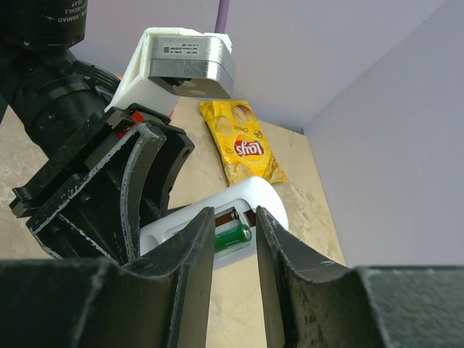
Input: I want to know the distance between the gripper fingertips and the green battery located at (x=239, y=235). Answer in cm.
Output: 1.7cm in a straight line.
